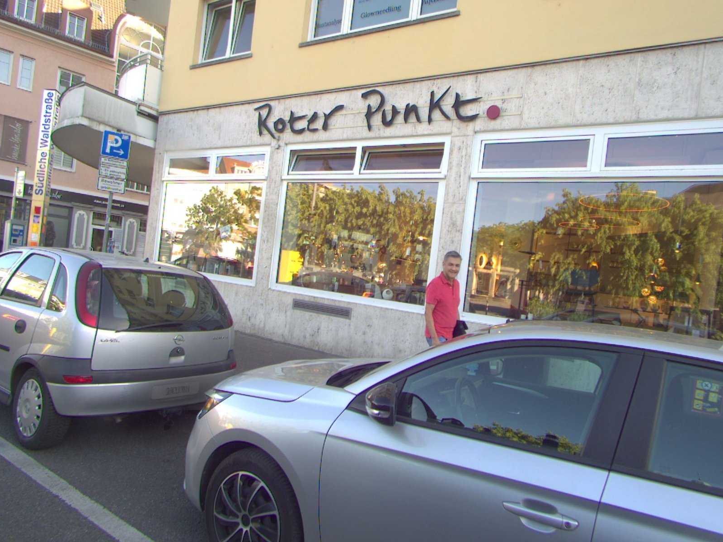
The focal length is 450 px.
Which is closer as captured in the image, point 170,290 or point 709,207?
point 170,290

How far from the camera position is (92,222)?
82.9 feet

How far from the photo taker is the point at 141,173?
1425 cm

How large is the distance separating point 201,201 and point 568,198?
8535mm

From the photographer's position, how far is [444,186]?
6.61m

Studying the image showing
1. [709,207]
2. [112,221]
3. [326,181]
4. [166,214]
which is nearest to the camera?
[326,181]

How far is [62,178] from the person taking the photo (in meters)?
24.1

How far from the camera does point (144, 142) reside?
10.3 meters

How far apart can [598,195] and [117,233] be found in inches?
1024

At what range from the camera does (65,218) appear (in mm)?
24462

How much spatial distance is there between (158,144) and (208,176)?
1.33m

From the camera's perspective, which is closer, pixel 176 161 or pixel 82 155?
pixel 176 161

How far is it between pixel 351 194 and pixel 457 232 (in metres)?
9.26

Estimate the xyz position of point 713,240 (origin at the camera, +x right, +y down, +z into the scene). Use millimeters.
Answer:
(6621, -544, 8207)

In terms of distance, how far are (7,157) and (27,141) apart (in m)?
1.19

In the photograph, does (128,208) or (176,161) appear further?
(128,208)

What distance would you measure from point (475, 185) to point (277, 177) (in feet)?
12.4

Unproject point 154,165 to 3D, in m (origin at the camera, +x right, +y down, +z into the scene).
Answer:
(-5.57, -2.74, 12.31)

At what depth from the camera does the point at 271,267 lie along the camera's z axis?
8.34 metres

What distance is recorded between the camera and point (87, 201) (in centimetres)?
2468

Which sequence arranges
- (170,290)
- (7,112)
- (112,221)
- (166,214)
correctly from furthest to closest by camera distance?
1. (112,221)
2. (7,112)
3. (166,214)
4. (170,290)

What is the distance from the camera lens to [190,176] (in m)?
9.76

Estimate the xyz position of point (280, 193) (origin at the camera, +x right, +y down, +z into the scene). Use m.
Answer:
(-1.48, -1.37, 8.33)
